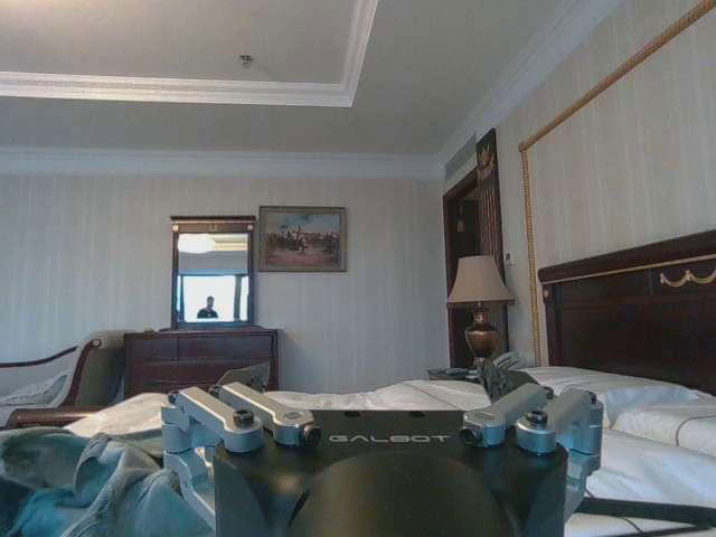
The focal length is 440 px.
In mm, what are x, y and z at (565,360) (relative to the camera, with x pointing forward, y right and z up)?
(2200, 1078, -452)

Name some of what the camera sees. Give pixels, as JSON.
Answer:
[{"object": "clothes", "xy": [96, 481]}]

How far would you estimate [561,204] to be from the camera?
2.29m

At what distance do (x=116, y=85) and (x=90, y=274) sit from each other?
1652mm

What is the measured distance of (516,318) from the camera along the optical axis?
277.2 centimetres

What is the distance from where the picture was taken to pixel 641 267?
168.1 cm

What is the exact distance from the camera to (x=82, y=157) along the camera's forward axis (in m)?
3.85

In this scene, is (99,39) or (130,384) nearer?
(99,39)

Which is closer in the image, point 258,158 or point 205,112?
point 205,112

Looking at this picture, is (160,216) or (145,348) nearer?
(145,348)

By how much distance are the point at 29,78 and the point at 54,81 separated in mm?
147

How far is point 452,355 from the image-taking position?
156.00 inches

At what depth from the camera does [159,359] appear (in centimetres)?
329.1

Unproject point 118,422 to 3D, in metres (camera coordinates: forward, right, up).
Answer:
(1.398, -0.754, -0.487)

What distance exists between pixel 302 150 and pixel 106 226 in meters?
1.85

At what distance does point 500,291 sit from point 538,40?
1.44 meters

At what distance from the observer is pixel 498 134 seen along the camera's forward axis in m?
3.04

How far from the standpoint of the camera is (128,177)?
3879 millimetres
